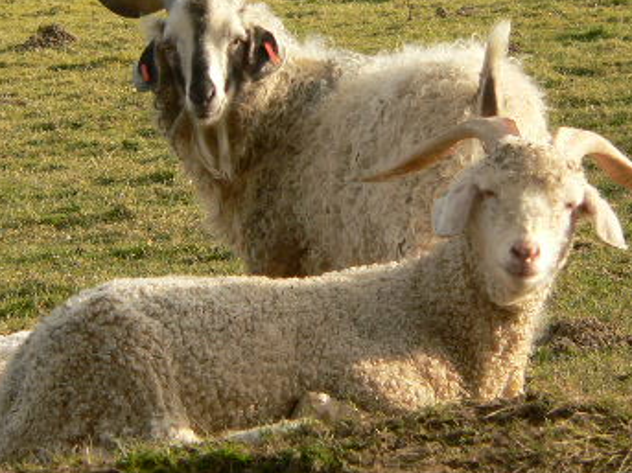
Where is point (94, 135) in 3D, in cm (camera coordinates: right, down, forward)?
(-215, -99, 1553)

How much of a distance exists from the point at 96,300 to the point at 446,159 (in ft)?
6.73

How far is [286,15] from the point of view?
67.8ft

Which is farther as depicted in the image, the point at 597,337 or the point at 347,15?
the point at 347,15

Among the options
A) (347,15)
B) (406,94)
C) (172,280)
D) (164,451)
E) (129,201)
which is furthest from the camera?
(347,15)

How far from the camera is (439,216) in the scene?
20.5ft

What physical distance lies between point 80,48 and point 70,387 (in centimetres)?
1371

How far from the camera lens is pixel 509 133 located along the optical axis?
6.67 meters

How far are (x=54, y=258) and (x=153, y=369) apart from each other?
589 cm

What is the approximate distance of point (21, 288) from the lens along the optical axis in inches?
433

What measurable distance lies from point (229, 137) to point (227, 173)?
206mm

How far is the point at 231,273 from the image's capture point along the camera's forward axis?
35.7 ft

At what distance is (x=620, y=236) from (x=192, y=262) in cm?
519

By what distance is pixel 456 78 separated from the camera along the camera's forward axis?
8008 millimetres

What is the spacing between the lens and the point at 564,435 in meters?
5.36

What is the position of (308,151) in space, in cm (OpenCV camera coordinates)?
(-4, -46, 869)

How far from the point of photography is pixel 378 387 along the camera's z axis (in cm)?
623

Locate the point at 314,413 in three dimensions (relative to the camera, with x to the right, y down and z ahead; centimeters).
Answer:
(-1, 67, 608)

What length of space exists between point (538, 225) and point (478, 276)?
44cm

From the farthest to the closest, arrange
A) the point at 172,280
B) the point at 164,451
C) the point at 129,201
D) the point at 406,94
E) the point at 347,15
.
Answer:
1. the point at 347,15
2. the point at 129,201
3. the point at 406,94
4. the point at 172,280
5. the point at 164,451

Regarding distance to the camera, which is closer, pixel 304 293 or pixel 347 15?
pixel 304 293

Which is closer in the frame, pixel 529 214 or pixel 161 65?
pixel 529 214

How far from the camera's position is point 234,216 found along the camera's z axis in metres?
9.00
